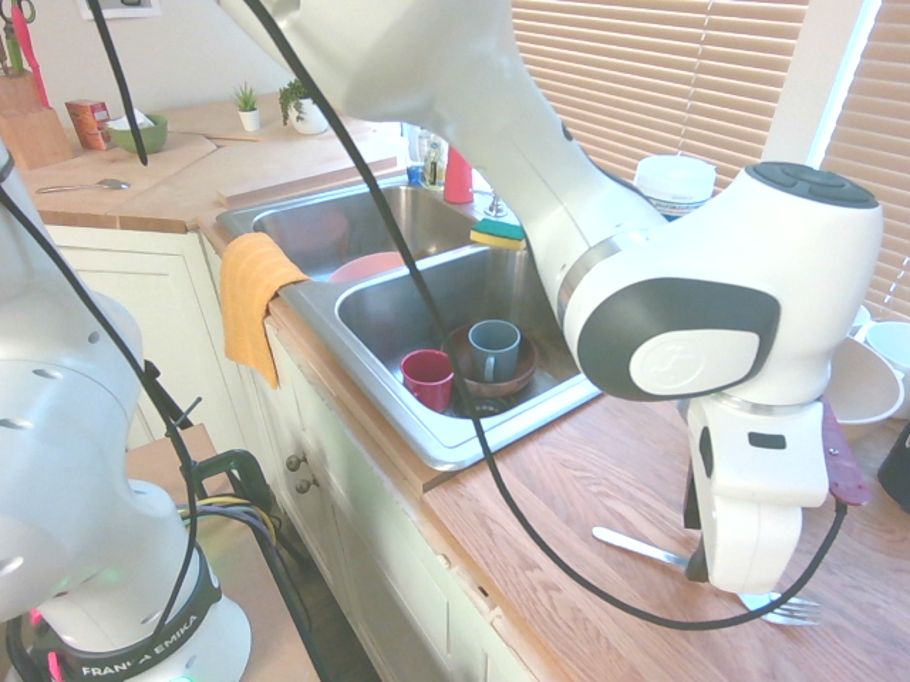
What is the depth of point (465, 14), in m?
0.216
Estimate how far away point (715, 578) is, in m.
0.367
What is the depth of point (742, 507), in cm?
34.5
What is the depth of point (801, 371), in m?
0.334
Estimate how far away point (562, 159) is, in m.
0.365
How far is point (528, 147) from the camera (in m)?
0.354
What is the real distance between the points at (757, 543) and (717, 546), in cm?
2.3
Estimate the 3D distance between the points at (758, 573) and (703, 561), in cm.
8.5
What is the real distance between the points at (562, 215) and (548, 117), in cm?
6.6
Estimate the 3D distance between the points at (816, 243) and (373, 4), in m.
0.242
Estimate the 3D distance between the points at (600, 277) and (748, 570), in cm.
21.3
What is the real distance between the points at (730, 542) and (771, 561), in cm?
2.7
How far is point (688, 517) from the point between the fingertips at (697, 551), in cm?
3.3
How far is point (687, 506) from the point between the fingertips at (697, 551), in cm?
4.0
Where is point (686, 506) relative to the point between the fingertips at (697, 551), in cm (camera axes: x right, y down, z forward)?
-0.4, -3.6, 1.6
